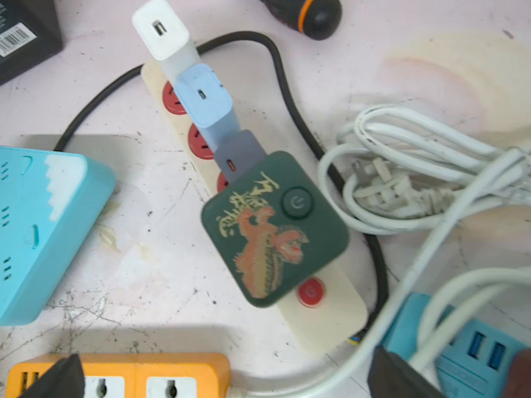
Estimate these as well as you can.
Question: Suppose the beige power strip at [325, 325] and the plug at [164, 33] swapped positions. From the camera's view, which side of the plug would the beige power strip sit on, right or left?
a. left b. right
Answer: a.

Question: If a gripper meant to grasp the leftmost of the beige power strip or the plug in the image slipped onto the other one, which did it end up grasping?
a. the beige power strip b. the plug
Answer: a.

